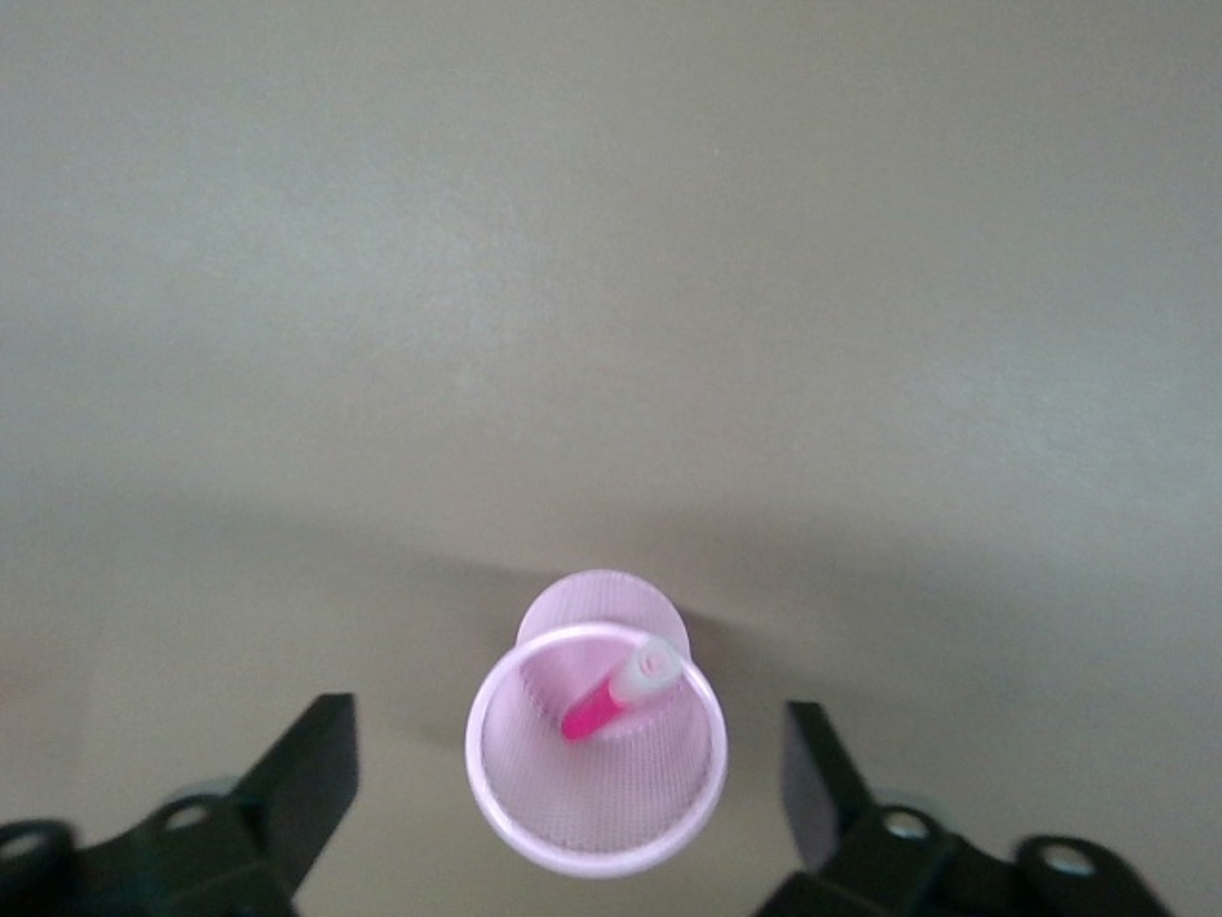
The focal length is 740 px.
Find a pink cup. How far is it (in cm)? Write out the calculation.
Pixel: (512, 784)
Endpoints: (470, 784), (705, 678)
Apparent span = √((705 - 470)² + (784 - 678)²) = 258 px
Real span ≈ 9.1 cm
Depth = focal length · real span / apparent span = 740 · 9.1 / 258 = 26.1 cm
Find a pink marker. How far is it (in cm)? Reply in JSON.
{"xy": [615, 698], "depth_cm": 26.4}
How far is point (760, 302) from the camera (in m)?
0.336
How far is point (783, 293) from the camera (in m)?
0.336
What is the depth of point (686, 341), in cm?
33.8
